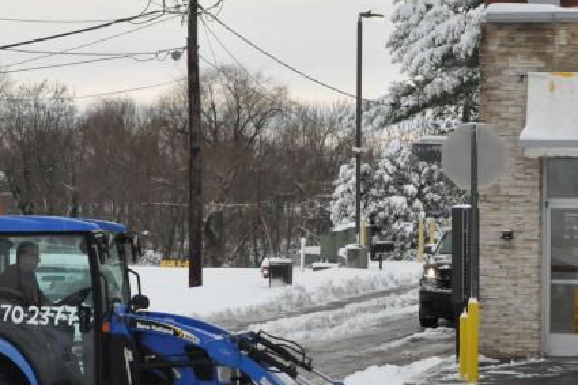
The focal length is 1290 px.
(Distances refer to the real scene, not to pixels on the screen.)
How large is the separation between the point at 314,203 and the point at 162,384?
227 ft

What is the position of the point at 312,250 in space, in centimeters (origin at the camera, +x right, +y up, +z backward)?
(84, -212, -4673)

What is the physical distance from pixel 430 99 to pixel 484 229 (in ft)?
96.8

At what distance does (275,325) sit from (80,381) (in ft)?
44.6

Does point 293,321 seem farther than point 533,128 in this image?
Yes

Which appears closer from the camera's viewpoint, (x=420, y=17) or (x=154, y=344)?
(x=154, y=344)

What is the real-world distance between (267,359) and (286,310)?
56.4 ft

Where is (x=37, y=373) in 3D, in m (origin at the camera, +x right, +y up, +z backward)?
(-1.97, -1.42, -10.14)

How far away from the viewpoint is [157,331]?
402 inches

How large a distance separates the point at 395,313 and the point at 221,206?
41.7m

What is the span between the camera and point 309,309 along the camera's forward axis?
27722 millimetres

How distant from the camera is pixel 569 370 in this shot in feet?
55.0

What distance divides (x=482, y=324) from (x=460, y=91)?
29.7 m

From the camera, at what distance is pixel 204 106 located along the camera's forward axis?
79.4 meters

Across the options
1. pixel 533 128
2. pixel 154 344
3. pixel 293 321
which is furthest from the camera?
pixel 293 321

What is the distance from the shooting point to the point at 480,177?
1464 centimetres

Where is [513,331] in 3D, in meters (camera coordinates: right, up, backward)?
(3.15, -1.95, -17.96)

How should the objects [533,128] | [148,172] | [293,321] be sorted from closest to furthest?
[533,128], [293,321], [148,172]

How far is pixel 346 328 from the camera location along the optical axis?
78.0ft

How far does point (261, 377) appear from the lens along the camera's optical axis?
10.00 m

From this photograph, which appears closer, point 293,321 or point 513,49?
point 513,49

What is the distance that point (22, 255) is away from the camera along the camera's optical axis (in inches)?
405

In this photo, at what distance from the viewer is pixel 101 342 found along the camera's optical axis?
10.0m
